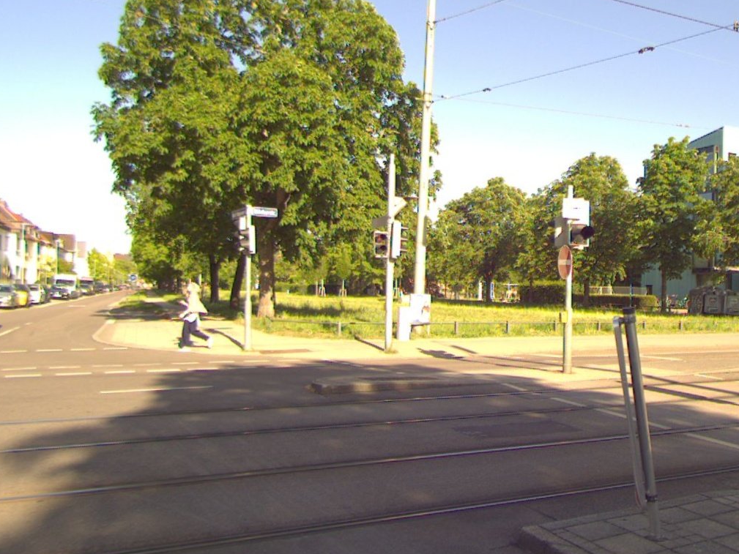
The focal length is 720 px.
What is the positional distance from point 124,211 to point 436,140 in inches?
1007

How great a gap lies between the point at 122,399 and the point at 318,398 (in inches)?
92.3

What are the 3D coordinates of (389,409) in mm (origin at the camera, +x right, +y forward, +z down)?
(253, 8582, 1503)

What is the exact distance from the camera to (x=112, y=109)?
2487 centimetres

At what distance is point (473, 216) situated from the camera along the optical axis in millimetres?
65985

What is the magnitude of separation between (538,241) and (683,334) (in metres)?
25.7

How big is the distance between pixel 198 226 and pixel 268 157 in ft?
42.8

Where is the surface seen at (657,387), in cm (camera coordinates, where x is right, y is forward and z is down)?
(434, 1038, 161)

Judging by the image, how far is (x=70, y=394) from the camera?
32.6 feet

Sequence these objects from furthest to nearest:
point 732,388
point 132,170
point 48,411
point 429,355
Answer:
point 132,170 > point 429,355 > point 732,388 > point 48,411

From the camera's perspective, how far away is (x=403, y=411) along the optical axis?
8442 mm

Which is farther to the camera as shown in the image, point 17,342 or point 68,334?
point 68,334

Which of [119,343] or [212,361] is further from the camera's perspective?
[119,343]

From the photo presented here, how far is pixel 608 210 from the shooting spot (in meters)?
46.6

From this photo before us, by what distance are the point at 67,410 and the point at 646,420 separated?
6484 mm

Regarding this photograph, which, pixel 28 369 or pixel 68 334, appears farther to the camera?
pixel 68 334

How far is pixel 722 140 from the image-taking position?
5527cm

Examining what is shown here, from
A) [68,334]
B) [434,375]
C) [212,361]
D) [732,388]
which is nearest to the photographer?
[732,388]

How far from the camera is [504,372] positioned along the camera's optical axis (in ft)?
39.2

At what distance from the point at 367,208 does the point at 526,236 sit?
27.5 meters

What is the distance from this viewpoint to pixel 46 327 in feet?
81.0

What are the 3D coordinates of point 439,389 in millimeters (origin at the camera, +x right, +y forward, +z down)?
(993, 10138, 1529)

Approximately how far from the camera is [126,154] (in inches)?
908
